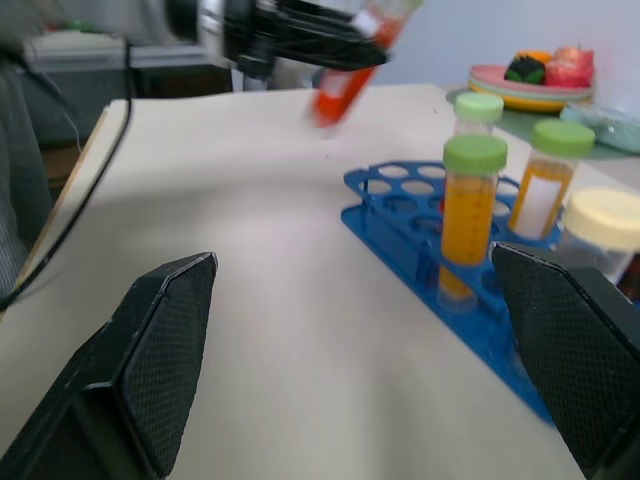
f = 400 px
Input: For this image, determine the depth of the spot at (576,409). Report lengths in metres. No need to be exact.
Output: 0.07 metres
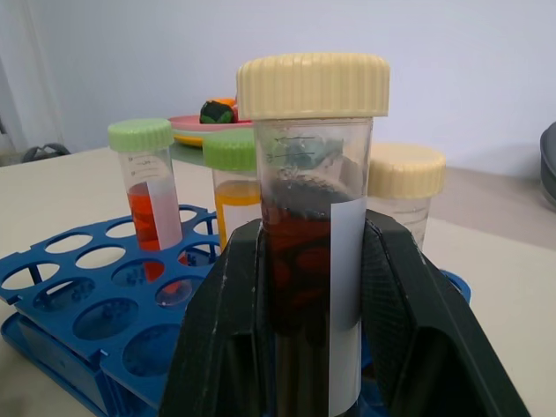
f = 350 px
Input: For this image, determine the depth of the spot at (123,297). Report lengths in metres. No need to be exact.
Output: 0.17 metres
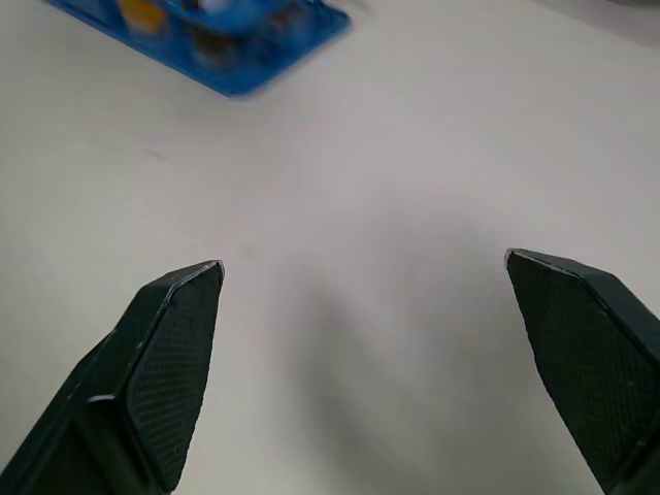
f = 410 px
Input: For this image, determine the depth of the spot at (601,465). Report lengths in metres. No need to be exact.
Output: 0.07 metres
